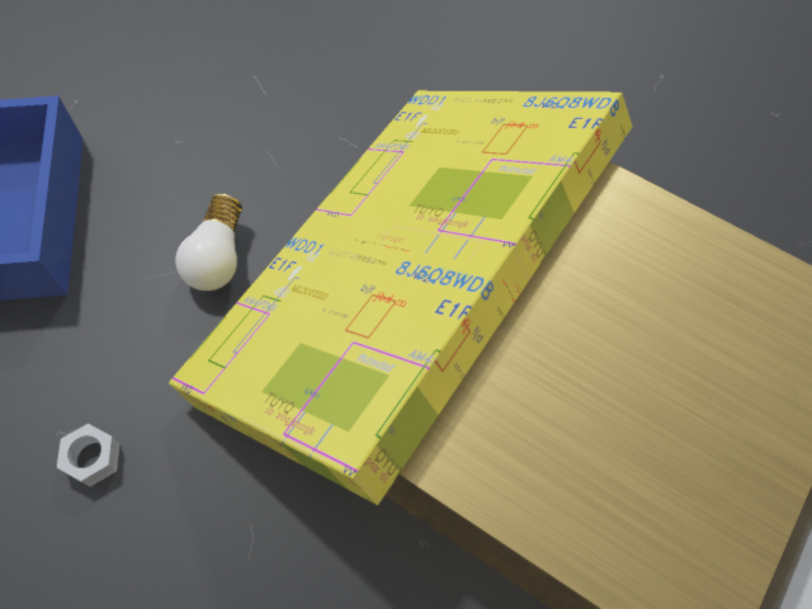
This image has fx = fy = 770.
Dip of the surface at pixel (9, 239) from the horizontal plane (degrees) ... 0
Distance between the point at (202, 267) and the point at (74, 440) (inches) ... 2.7
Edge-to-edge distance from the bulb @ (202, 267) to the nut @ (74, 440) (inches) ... 2.2
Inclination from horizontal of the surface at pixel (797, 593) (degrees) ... 0
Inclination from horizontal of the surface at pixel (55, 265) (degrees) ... 90
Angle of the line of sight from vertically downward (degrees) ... 26
